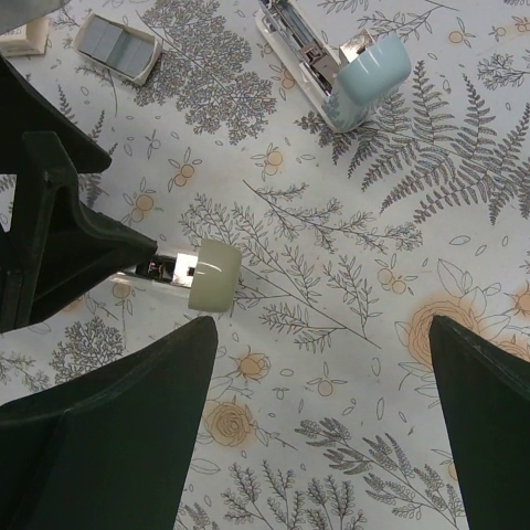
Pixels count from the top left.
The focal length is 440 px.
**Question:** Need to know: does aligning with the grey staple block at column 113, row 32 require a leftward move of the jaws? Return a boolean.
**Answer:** True

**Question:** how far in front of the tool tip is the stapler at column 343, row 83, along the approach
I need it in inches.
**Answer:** 3.3in

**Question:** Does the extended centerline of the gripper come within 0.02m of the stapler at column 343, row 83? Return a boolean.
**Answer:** False

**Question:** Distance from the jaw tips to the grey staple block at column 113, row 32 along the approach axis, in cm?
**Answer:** 23.7cm

